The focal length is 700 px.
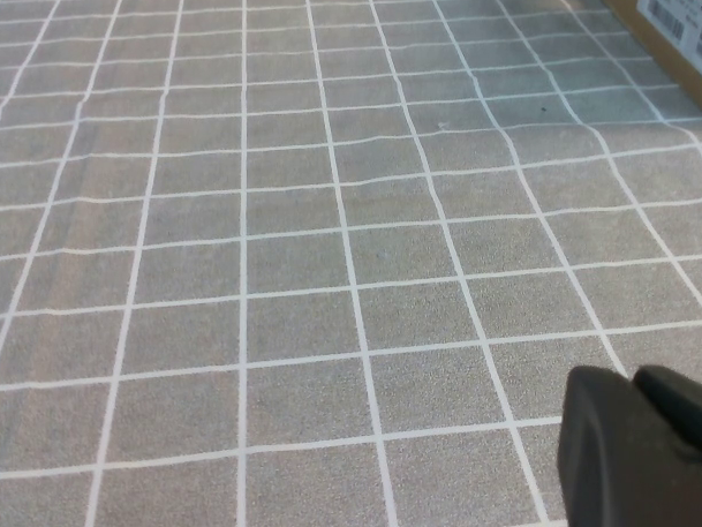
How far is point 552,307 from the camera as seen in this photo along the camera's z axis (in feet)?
0.958

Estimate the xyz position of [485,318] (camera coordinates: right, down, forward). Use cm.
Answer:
(5.6, 2.3, 28.7)

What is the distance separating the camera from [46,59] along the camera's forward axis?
18.41 inches

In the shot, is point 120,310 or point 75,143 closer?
point 120,310

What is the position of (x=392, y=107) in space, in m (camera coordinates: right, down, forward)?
(0.024, -0.092, 0.414)

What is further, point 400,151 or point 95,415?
point 400,151

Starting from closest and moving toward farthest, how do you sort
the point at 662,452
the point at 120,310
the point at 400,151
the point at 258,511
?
the point at 662,452 → the point at 258,511 → the point at 120,310 → the point at 400,151

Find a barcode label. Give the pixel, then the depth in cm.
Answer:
(676, 27), 42.3 cm

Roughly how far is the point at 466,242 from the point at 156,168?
168 mm

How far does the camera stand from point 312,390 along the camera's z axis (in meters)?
0.261

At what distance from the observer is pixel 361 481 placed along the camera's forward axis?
23.3 centimetres

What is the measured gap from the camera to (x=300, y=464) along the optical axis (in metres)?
0.238

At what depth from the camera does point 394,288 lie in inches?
11.85

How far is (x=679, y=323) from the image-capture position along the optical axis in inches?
11.21

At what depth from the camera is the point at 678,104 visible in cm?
41.2

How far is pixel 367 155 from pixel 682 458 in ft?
1.010

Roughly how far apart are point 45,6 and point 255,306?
0.370 metres

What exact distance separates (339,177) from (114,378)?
156mm
